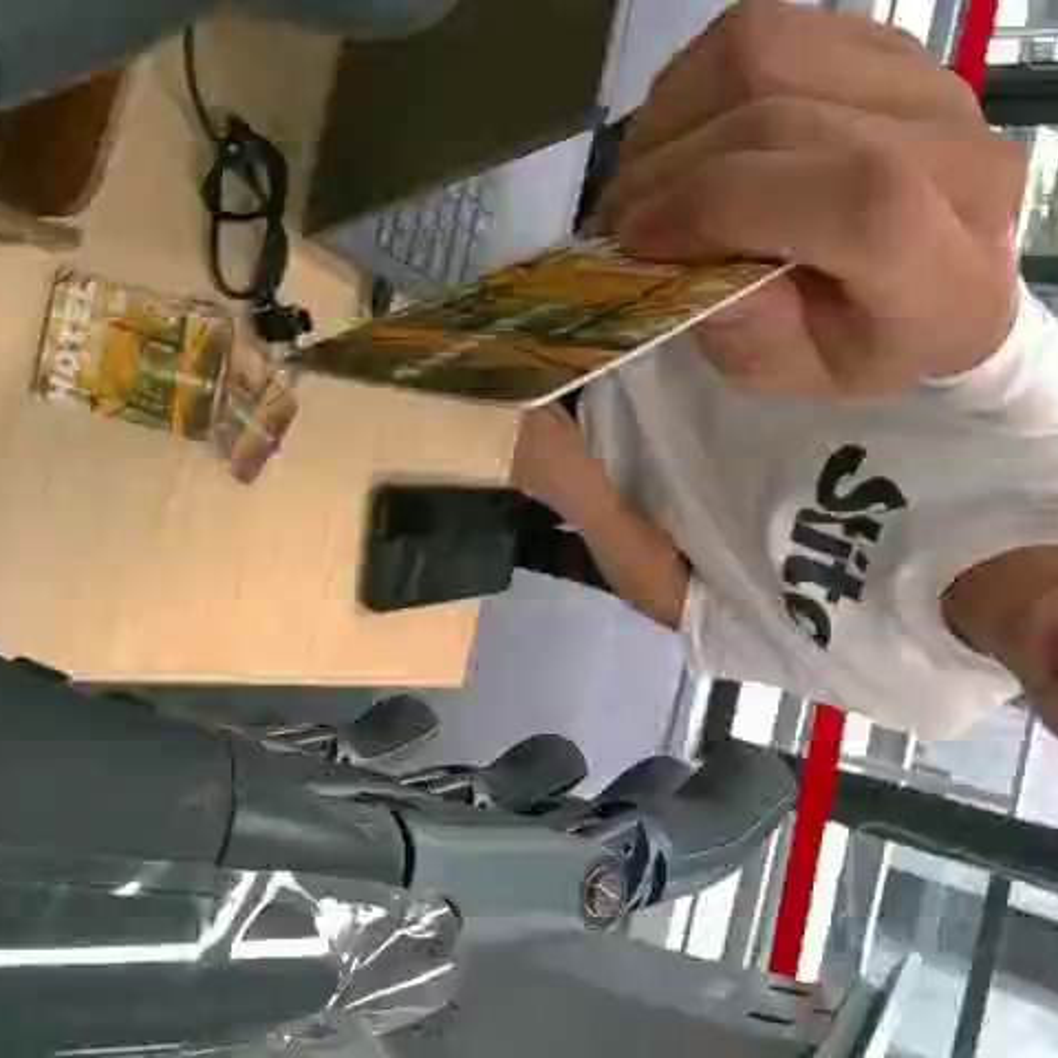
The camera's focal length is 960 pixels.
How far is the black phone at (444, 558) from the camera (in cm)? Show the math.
Actual size ≈ 7.7 cm
Opposite edges: (444, 486), (444, 600)
Size in pixels = 600 − 486 = 114 px
Distance = focal length × actual size ÷ size in pixels = 960 × 7.7 ÷ 114 = 64.8 cm
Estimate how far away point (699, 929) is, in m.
3.567
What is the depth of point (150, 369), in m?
0.413
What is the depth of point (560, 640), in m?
2.711
